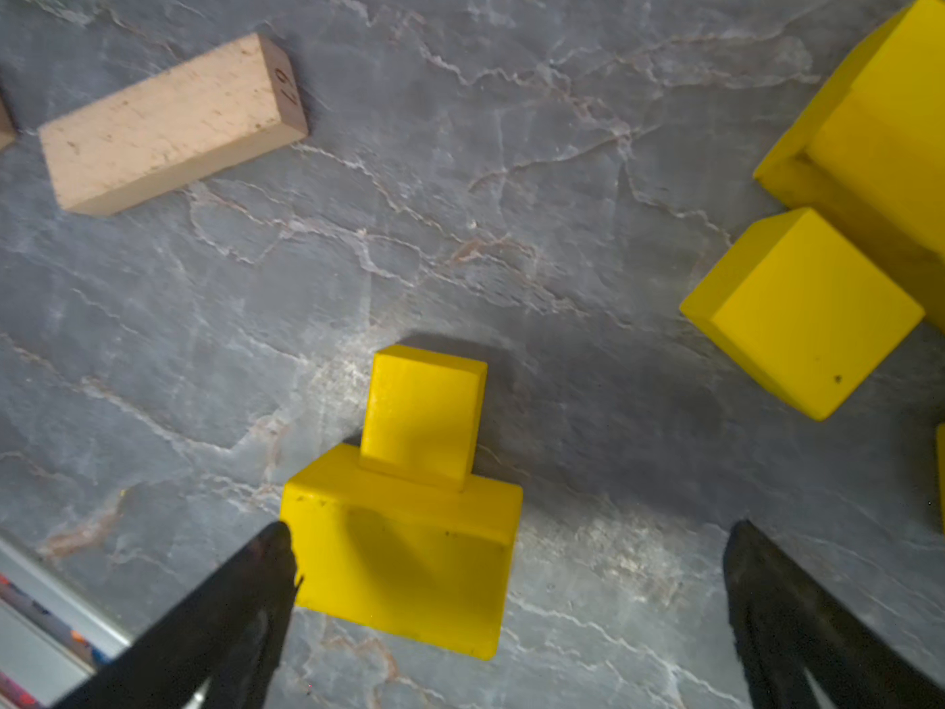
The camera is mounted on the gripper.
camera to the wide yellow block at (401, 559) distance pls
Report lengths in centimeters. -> Roughly 10.9 cm
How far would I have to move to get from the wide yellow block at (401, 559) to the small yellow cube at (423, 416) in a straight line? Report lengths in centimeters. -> Roughly 3.2 cm
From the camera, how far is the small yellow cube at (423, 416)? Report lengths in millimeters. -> Roughly 120 mm
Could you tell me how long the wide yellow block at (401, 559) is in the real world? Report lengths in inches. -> Roughly 2.2 in
